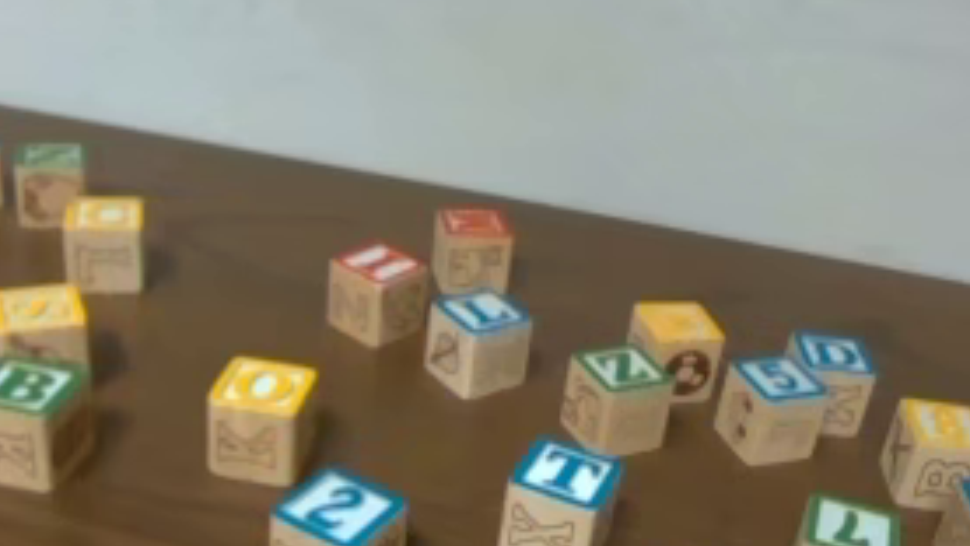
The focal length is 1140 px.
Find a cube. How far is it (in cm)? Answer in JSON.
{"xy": [558, 512], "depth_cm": 35.0}
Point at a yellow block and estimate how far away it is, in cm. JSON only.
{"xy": [260, 386], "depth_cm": 37.7}
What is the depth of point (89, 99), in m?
0.621
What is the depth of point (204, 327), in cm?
46.3
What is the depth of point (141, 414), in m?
0.405
